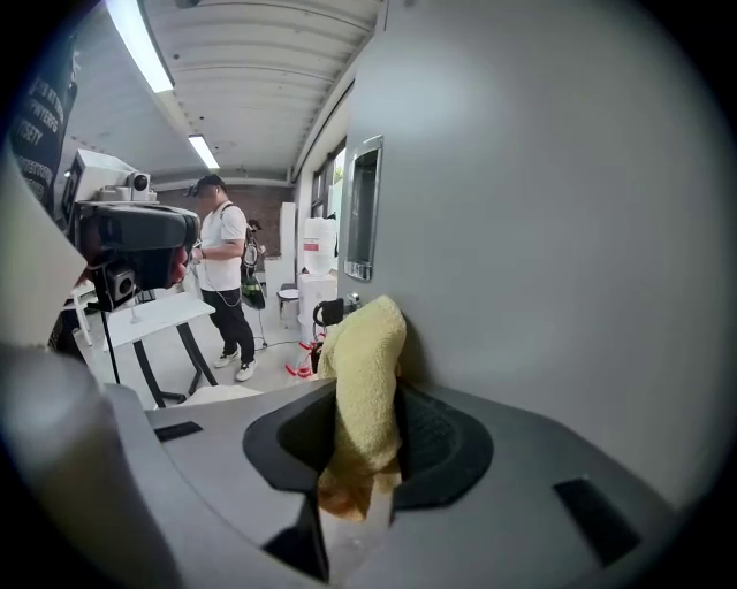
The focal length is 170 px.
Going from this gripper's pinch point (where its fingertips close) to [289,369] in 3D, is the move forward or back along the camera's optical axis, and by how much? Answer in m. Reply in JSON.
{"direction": "forward", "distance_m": 0.700}

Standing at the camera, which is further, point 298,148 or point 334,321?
point 298,148

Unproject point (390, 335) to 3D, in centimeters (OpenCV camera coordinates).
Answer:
(1.2, 2.4, 9.7)

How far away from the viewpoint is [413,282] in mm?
98

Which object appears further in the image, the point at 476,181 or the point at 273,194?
the point at 273,194

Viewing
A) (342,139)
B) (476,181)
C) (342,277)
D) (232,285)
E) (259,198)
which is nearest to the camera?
(476,181)

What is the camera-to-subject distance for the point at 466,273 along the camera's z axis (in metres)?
0.07

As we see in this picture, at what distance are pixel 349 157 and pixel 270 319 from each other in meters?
2.82

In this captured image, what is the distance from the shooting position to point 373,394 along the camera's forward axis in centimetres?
7.5

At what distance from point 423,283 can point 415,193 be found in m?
0.05

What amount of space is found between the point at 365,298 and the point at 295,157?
14.077 ft

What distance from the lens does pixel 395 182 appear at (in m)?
0.10

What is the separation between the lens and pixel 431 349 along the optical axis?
0.09 metres

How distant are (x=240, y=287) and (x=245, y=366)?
71.3 cm

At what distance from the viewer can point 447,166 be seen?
0.07m

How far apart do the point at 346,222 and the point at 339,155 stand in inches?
118.02

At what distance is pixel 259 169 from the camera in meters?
3.18

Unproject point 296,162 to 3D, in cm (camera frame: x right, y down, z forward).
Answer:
(-158.0, -283.4, 308.1)

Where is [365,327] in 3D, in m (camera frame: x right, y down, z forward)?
(-0.002, 0.021, 0.105)

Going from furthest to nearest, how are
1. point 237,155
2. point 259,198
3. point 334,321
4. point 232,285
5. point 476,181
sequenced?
point 259,198
point 237,155
point 232,285
point 334,321
point 476,181

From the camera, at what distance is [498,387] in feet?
0.20

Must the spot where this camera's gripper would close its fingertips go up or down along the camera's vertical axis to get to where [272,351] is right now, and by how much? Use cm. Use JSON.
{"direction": "down", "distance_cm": 58.4}

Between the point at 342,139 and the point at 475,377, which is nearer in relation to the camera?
the point at 475,377

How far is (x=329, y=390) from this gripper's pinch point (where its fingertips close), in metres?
0.03

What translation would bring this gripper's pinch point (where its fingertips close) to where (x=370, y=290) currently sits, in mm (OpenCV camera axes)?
(8, -55, 24)

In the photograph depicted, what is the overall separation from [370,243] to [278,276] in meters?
3.77

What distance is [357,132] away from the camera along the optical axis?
12.2 cm
